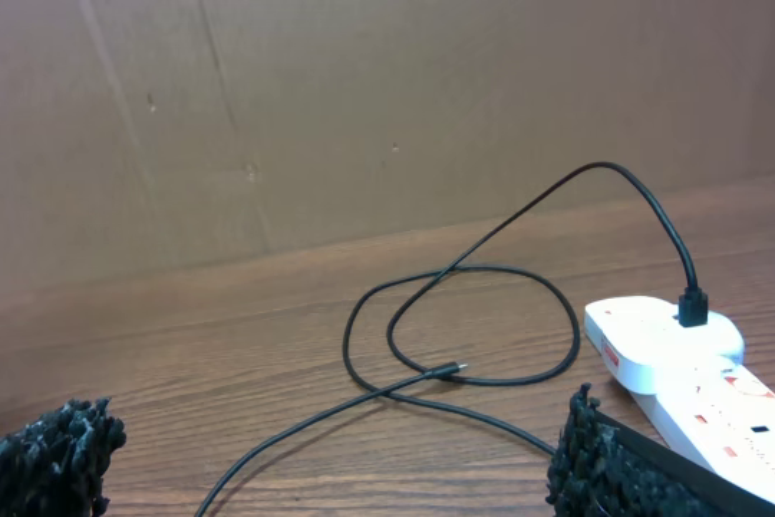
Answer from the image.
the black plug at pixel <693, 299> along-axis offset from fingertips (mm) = 167
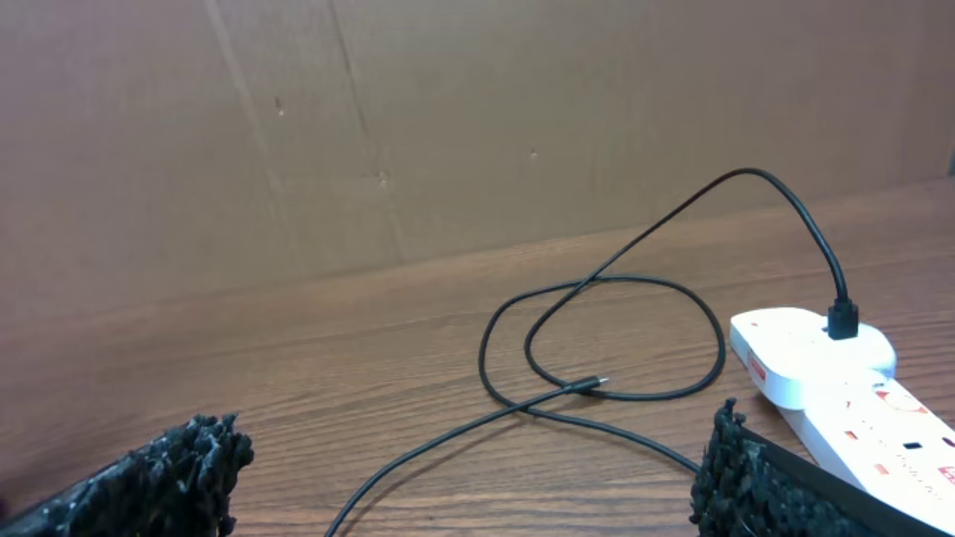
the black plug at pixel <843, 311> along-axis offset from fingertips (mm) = 167
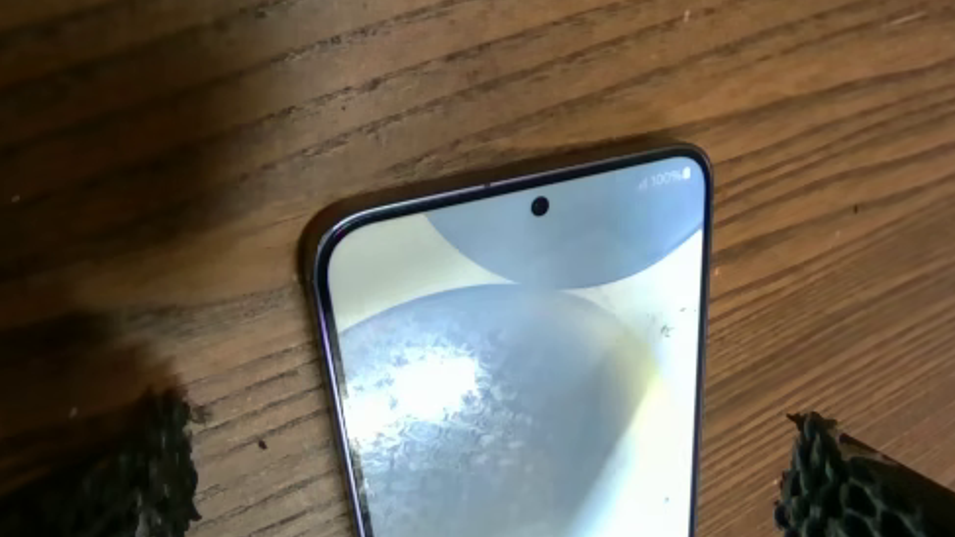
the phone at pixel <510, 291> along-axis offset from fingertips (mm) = 22
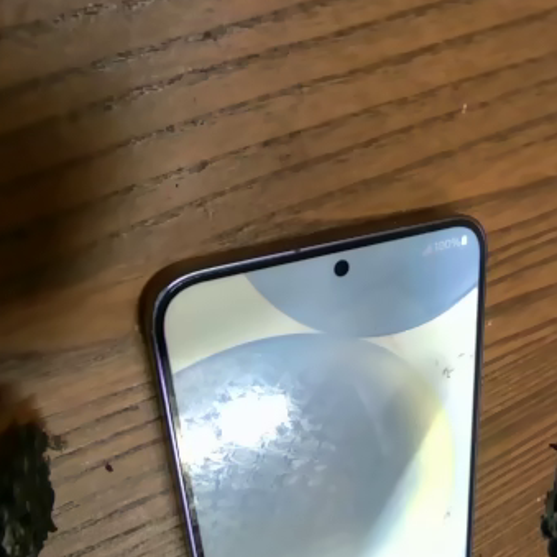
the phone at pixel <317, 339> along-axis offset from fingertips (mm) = 22
